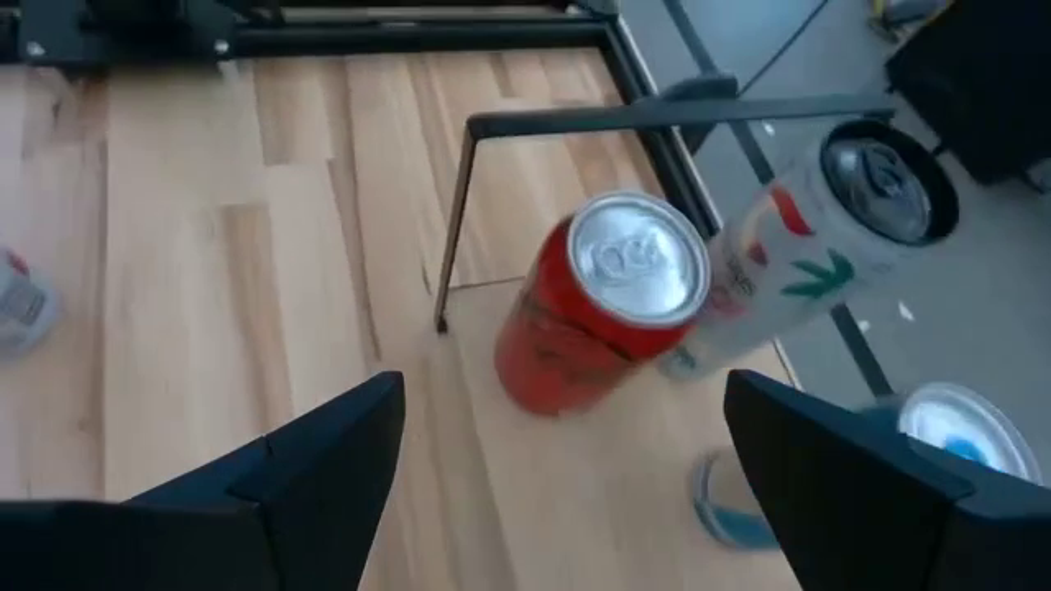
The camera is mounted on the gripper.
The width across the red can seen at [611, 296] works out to 0.058 m.
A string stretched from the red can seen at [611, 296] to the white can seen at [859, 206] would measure 0.090 m.
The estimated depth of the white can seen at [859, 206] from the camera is 0.181 m.
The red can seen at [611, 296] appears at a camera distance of 0.182 m.
